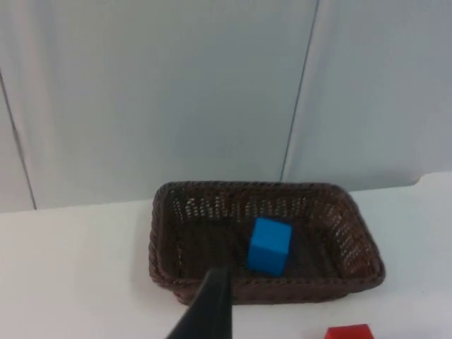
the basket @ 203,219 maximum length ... 11.6 in.
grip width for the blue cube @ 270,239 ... 1.9 in.
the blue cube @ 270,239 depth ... 22.1 in.
